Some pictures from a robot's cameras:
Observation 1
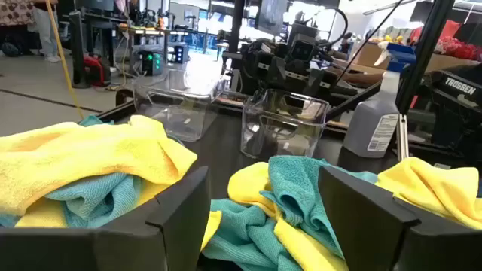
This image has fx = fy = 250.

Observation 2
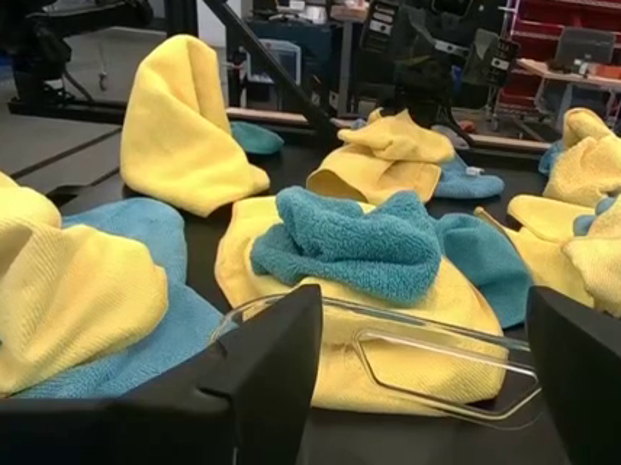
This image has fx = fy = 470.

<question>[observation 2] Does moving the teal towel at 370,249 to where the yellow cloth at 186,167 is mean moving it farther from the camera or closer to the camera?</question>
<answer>farther</answer>
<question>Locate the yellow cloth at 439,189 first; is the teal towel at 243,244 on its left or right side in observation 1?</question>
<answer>left</answer>
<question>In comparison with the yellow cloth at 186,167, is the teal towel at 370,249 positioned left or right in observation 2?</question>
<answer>right</answer>
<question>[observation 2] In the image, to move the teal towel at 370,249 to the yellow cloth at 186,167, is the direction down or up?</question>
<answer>up</answer>
